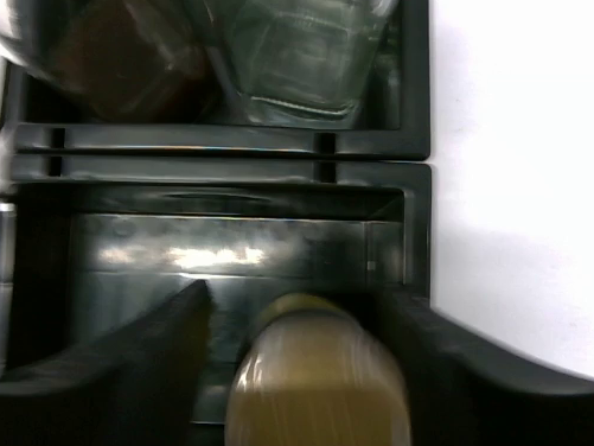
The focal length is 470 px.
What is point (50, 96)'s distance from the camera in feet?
0.644

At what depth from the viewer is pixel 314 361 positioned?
10.0cm

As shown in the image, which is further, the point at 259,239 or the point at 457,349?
the point at 259,239

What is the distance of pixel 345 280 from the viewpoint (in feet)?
0.717

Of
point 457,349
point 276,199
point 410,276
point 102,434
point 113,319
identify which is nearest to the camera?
point 102,434

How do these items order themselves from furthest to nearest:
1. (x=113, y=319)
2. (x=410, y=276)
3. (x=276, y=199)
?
(x=113, y=319)
(x=276, y=199)
(x=410, y=276)

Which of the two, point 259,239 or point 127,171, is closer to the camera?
point 127,171

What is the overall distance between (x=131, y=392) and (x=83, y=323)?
6.21 inches

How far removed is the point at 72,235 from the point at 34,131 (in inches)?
2.97

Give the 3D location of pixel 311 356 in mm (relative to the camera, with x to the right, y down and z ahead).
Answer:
(3, 29, 100)

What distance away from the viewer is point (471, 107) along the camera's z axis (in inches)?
9.14

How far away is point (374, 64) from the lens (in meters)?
0.164

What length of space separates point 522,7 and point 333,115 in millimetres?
140

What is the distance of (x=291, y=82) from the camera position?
6.78 inches

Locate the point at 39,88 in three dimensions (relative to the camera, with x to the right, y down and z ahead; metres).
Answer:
(-0.107, -0.056, 0.192)

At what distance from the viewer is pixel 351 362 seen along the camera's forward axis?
0.099m

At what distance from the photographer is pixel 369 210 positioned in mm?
174

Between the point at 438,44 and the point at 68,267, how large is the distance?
0.689 ft

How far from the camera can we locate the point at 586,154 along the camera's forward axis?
229 mm

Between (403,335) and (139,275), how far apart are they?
0.148 metres

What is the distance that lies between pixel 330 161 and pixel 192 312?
0.065m

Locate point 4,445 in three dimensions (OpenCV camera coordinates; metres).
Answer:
(-0.032, 0.024, 0.050)

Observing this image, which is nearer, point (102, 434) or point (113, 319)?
point (102, 434)
